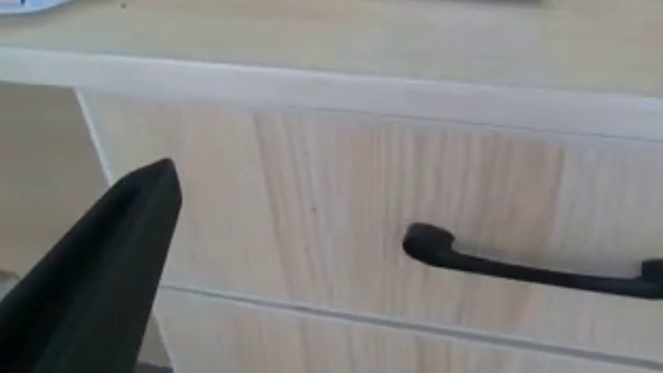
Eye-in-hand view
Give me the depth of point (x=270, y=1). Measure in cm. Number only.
34.7
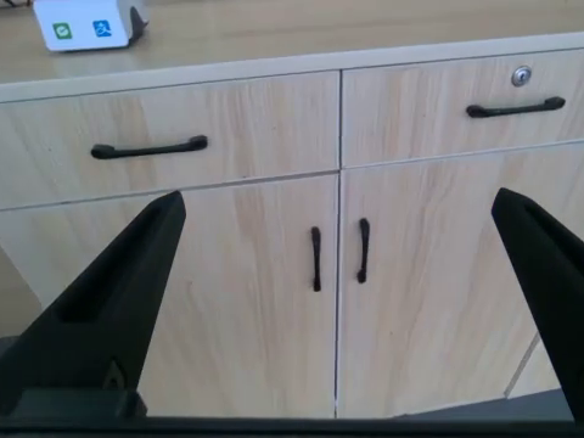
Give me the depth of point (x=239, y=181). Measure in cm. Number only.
52.4
